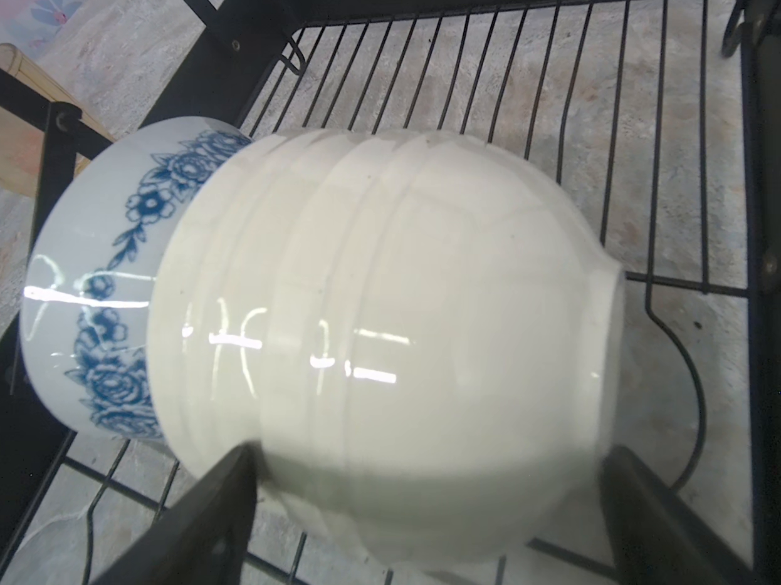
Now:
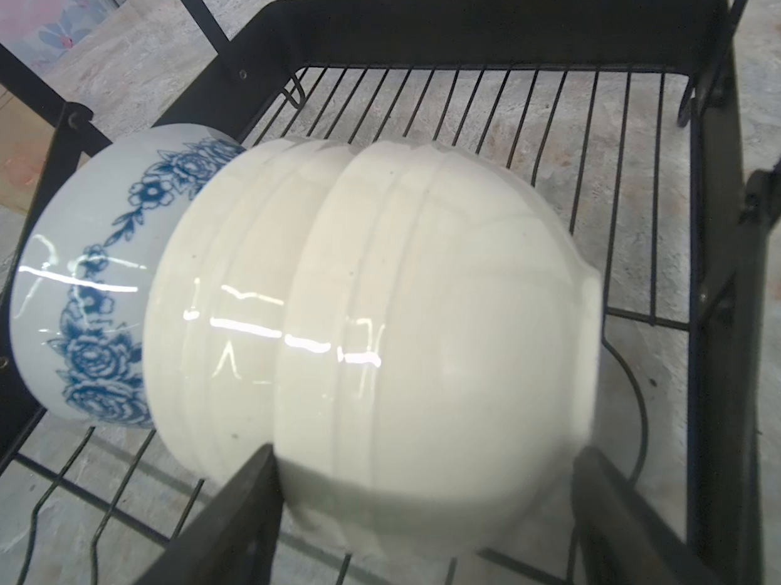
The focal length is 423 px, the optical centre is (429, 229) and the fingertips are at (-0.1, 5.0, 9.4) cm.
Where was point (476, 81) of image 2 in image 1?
[490, 22]
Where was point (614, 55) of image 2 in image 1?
out of view
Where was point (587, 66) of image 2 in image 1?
out of view
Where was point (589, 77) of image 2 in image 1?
[619, 5]
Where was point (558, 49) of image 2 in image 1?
out of view
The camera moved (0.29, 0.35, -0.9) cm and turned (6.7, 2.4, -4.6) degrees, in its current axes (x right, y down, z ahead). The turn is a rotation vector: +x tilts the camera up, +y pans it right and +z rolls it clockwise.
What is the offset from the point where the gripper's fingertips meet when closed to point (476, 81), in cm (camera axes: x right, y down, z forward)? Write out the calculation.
In image 1: (490, 22)
Lens distortion: small
Without the rotation = (490, 22) rotated by (-6.7, -2.4, 4.6) degrees = (483, 86)
Parallax in x = 483 - 476 = 7 px, too small to triangulate
Depth by eye ≈ 30.4 cm
Right of the camera ≈ 3.4 cm
Down from the camera ≈ -10.0 cm
Offset = (right, down, depth) - fingertips = (3.4, -10.0, 30.4) - (-0.1, 5.0, 9.4) = (3.5, -15.0, 21.0) cm
Is that point where the fingertips would close? no
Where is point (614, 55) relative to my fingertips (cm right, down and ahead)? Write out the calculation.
In image 1: out of view, so can't triangulate
Depth by eye ≈ 24.9 cm
Right of the camera ≈ 11.0 cm
Down from the camera ≈ -9.7 cm
Offset = (right, down, depth) - fingertips = (11.0, -9.7, 24.9) - (-0.1, 5.0, 9.4) = (11.1, -14.7, 15.5) cm
Is that point where the fingertips would close? no
